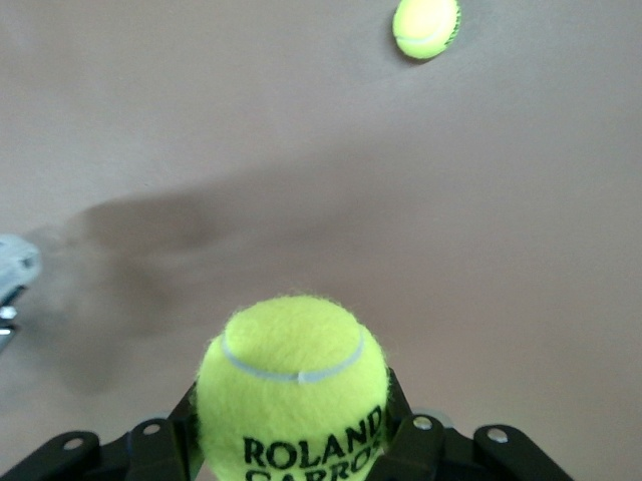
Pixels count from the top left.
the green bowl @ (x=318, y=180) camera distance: Can't see any green bowl.
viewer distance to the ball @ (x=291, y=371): 11.2cm.
